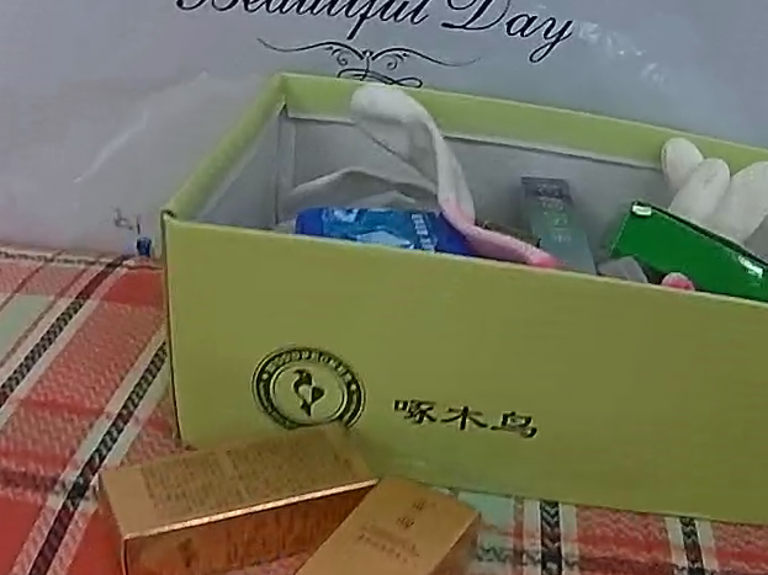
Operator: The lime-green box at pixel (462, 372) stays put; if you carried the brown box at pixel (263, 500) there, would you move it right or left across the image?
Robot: right
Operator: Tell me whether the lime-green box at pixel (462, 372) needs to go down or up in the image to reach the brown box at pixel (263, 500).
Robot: down
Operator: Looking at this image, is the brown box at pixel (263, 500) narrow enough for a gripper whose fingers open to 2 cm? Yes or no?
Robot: No.
